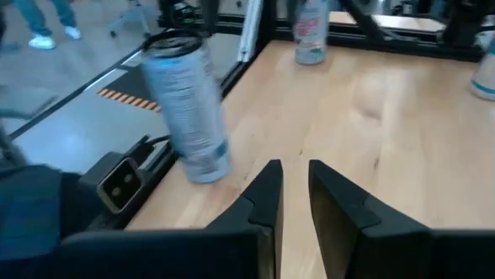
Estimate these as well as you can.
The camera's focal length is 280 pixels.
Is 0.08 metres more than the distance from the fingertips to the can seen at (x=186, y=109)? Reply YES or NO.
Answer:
NO
